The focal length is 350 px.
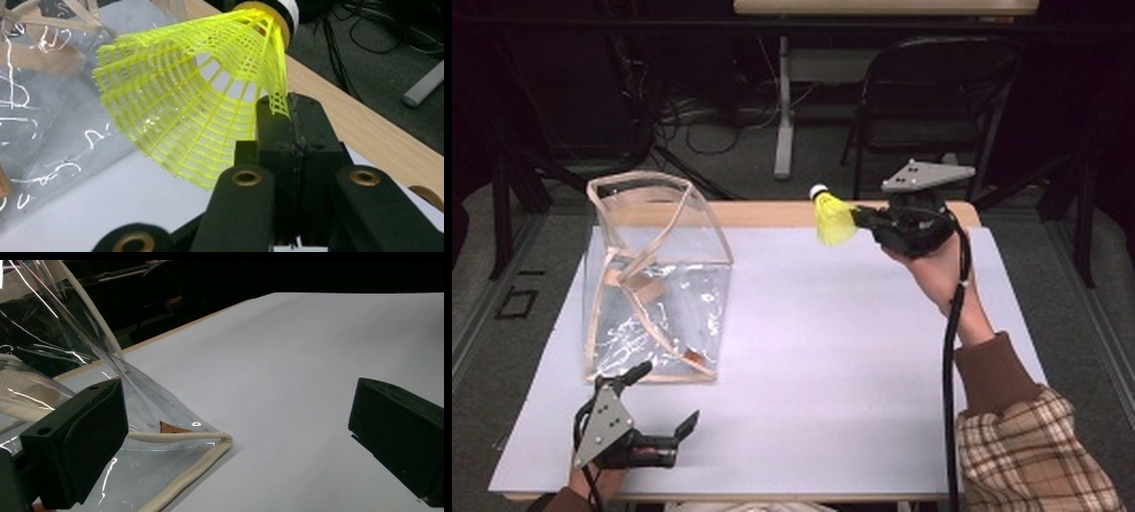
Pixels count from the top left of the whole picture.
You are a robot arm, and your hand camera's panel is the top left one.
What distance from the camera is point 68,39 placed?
1.285ft

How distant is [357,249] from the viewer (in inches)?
2.43

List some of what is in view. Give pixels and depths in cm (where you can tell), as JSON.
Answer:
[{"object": "shuttlecock", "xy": [193, 97]}, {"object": "bag", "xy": [36, 81], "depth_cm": 38.3}]

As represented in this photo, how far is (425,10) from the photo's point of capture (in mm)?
1756

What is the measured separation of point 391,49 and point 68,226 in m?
1.631

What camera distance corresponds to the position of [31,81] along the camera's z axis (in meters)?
0.380

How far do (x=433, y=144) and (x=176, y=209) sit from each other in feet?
3.922

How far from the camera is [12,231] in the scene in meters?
0.343

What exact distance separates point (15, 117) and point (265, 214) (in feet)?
1.290

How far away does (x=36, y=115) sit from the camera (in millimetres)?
407

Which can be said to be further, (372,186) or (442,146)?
(442,146)

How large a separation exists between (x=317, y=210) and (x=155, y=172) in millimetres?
318

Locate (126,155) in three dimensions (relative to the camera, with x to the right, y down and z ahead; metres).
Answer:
(-0.102, 0.032, 0.396)

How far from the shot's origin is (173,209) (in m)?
0.357

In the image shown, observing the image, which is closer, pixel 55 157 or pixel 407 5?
pixel 55 157

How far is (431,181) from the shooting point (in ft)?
1.311

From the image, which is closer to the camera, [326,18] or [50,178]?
[50,178]

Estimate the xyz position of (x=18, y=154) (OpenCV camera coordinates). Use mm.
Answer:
(-201, 27, 370)
